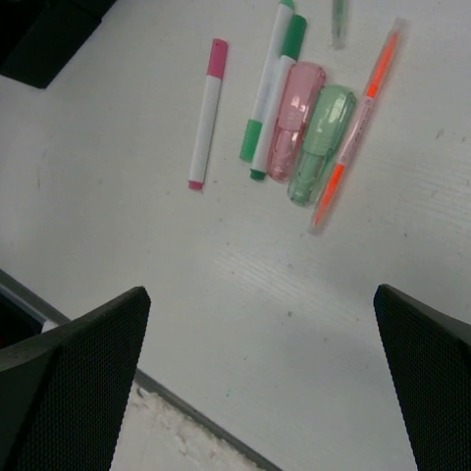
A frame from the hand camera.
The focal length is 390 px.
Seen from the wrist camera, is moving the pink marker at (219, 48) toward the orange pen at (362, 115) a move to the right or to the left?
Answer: right
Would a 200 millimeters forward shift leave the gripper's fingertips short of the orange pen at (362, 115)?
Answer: No.
